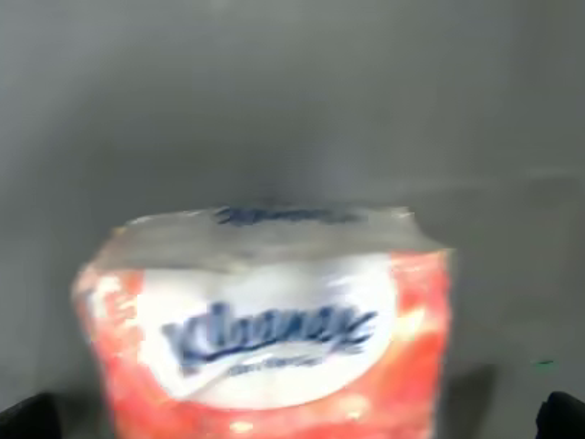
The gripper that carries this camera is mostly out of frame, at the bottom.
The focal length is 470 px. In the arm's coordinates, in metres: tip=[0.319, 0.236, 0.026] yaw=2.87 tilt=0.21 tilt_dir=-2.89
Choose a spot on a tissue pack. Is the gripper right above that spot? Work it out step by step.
Tissue pack: pixel (269, 354)
Going straight down, the gripper lands at: (289, 394)
Error right in the image ≈ -0.007 m
Error up in the image ≈ 0.030 m
Image right, in the arm's axes = (cos(yaw), sin(yaw)) = (cos(2.87), sin(2.87)) = (-0.963, 0.268)
Image up, in the arm's axes = (-sin(yaw), cos(yaw)) = (-0.268, -0.963)
Move = error right × image right + error up × image up = -0.007 × (-0.963, 0.268) + 0.030 × (-0.268, -0.963) = (-0.001, -0.031) m
New position = tip + move = (0.319, 0.236) + (-0.001, -0.031) = (0.318, 0.205) m
Length of the move = √((-0.001)² + (-0.031)²) = 0.031 m
Lined up (within 0.02 m)? 0.031 ≥ 0.02, so no
